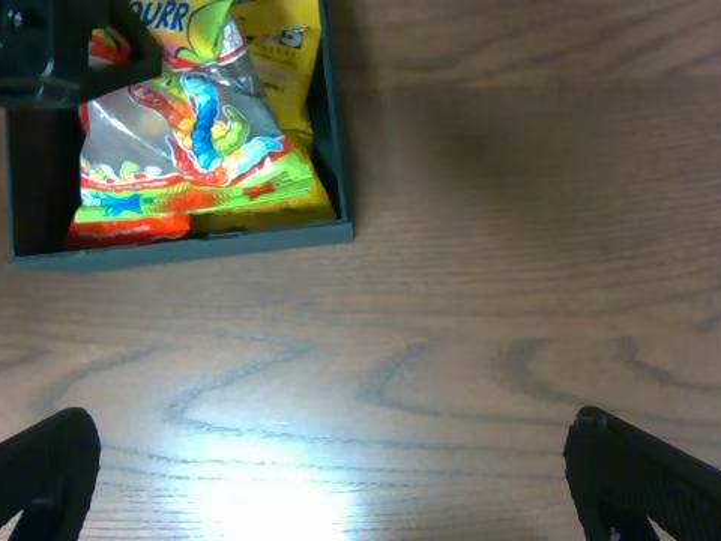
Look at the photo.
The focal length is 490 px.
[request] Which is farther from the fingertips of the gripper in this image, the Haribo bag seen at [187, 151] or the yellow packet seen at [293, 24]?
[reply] yellow packet
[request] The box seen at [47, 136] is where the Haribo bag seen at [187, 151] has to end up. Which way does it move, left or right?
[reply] left
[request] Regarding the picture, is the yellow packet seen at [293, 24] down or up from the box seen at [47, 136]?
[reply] up
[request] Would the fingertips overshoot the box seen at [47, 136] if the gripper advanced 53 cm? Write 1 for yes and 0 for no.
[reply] 1
